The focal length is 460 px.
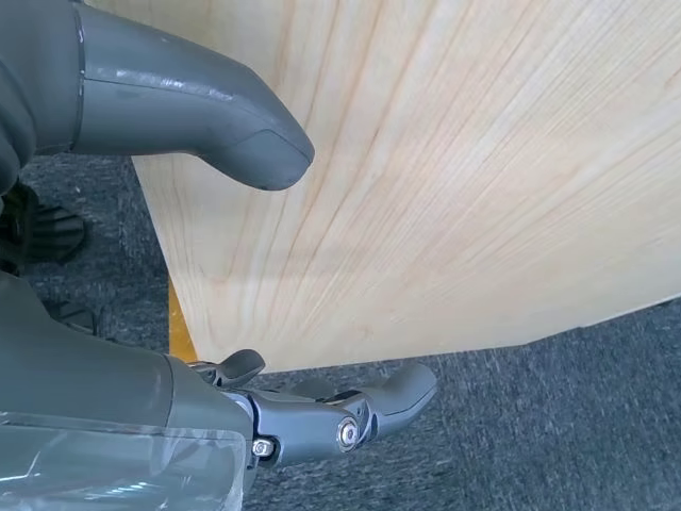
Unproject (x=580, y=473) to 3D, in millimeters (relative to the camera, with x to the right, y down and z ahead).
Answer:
(300, 273, 584)

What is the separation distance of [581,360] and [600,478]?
0.147 m

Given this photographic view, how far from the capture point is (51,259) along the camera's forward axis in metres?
0.505

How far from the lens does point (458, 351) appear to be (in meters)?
0.604

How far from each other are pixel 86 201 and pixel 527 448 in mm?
630

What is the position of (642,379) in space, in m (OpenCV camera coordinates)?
(0.415, 0.171, 0.651)

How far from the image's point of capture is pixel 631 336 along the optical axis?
0.669 metres

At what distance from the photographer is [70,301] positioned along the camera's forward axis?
0.504 meters

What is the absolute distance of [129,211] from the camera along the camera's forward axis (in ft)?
1.846

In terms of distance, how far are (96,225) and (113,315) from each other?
11.7 cm

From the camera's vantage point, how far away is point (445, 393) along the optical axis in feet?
1.907

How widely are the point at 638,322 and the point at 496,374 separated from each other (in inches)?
9.73

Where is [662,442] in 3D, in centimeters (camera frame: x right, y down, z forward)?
(42.5, 24.8, 62.4)

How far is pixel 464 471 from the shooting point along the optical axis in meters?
0.553

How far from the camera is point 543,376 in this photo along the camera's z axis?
61.9 centimetres

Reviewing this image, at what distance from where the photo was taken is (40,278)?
0.504 m
